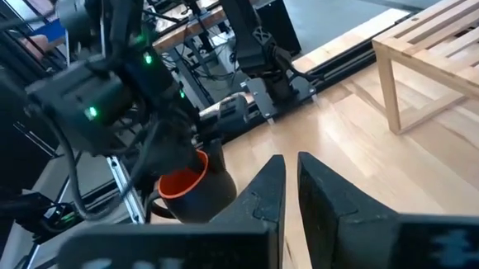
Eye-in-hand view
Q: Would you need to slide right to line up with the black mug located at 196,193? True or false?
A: False
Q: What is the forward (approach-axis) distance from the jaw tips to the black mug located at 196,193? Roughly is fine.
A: 9 inches
